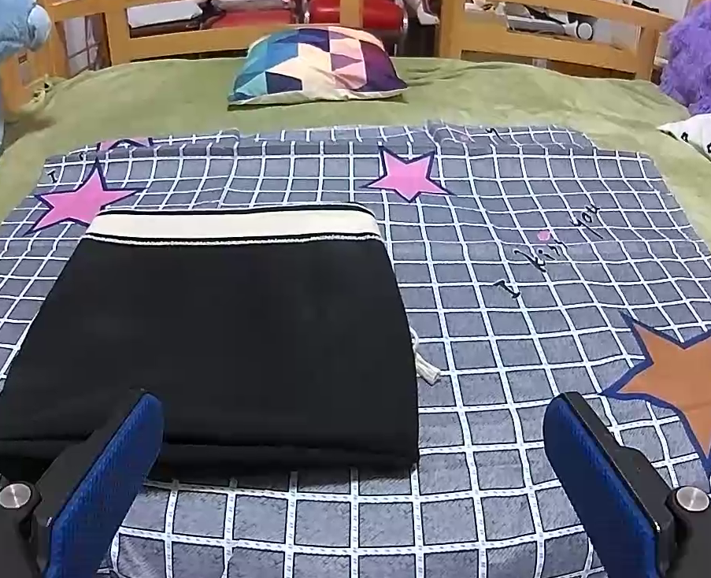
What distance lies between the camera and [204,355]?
0.354m

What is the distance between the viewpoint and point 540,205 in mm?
627

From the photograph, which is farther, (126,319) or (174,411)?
(126,319)

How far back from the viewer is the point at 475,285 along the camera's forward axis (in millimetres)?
497

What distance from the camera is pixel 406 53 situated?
6.135 feet

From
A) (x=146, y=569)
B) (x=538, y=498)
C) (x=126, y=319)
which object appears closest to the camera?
(x=146, y=569)

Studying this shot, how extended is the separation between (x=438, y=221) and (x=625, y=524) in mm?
538

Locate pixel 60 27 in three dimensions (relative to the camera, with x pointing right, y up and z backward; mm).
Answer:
(-870, 750, -1078)

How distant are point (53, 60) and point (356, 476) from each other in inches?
55.51

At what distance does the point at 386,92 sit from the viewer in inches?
37.22

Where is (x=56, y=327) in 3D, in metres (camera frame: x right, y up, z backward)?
(-0.261, -0.037, -0.368)

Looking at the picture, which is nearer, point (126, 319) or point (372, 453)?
point (372, 453)

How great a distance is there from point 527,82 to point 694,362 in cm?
93.5

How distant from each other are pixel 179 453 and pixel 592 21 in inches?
98.14

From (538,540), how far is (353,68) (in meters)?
0.924

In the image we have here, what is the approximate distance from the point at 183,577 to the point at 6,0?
100.5 centimetres

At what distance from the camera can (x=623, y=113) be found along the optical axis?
1.045 m

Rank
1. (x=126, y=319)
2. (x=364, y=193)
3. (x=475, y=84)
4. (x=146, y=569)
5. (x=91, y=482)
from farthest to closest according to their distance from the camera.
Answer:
(x=475, y=84) → (x=364, y=193) → (x=126, y=319) → (x=146, y=569) → (x=91, y=482)

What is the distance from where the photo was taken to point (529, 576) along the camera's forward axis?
281 mm

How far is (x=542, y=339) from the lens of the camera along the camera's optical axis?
435mm

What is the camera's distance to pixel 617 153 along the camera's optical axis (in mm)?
686

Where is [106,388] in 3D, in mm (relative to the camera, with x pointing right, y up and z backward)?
(-183, -76, -321)

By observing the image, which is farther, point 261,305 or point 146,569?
point 261,305
